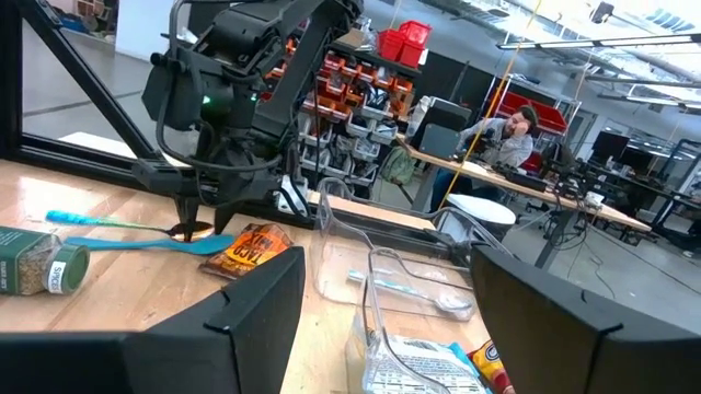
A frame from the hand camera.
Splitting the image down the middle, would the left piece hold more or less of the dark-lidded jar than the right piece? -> more
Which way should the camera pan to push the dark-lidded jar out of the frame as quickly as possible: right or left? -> right
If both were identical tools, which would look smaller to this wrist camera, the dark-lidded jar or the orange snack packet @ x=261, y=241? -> the orange snack packet
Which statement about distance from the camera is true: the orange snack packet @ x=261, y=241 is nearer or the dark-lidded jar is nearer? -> the dark-lidded jar is nearer
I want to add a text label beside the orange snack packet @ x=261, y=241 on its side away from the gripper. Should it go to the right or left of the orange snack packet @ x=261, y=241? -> left
